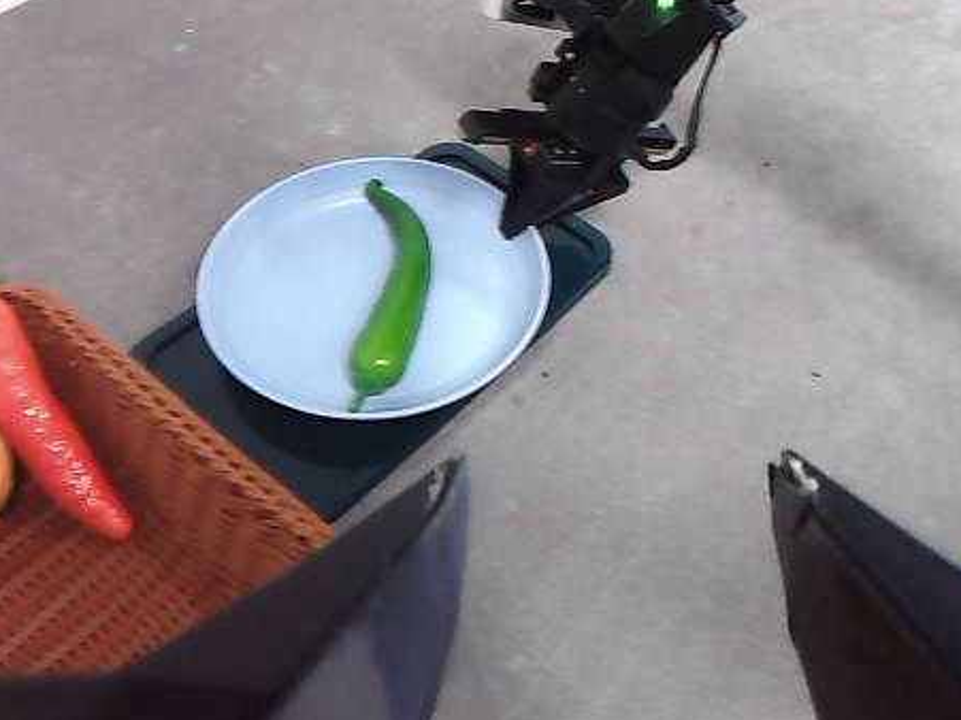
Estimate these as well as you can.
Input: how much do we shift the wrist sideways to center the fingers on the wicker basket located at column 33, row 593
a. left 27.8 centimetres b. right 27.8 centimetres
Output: a
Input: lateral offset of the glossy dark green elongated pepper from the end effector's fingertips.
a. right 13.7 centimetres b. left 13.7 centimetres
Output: b
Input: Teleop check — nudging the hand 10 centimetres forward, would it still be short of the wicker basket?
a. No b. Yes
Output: b
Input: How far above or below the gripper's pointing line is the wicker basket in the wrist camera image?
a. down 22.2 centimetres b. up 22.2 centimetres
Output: a
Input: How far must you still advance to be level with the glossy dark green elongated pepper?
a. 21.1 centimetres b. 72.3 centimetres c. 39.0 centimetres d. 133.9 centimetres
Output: c
